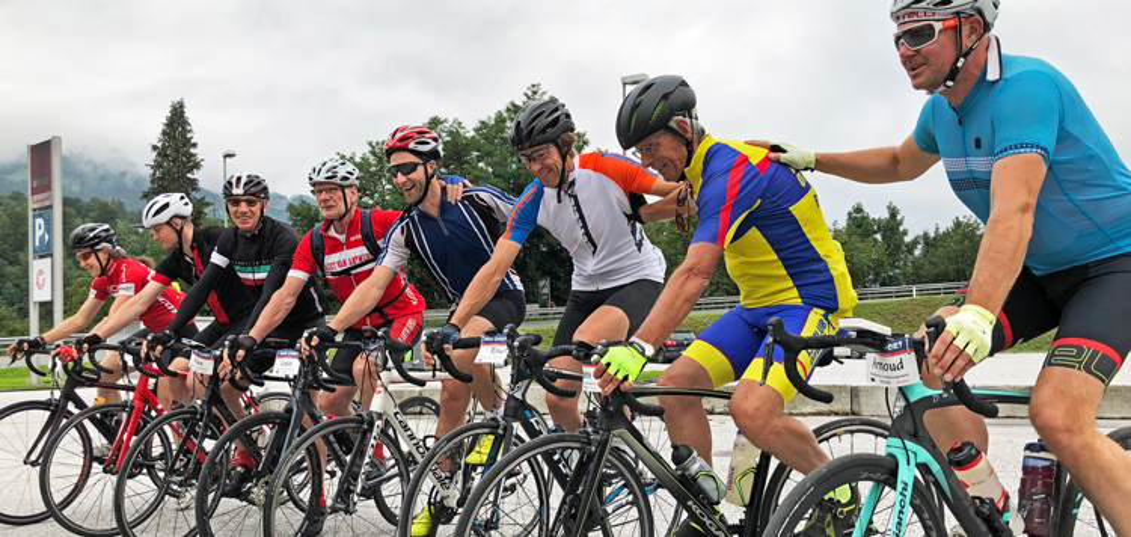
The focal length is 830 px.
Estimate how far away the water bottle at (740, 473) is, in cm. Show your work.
Edges: (746, 438), (731, 504)
True size ≈ 28.3 cm
Apparent size = sqrt((746 - 731)^2 + (504 - 438)^2) = 68 px
Distance = focal length * true size / apparent size = 830 * 28.3 / 68 = 345.4 cm
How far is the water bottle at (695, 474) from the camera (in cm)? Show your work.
Edges: (672, 446), (723, 499)
True size ≈ 28.8 cm
Apparent size = sqrt((723 - 672)^2 + (499 - 446)^2) = 74 px
Distance = focal length * true size / apparent size = 830 * 28.8 / 74 = 323.0 cm
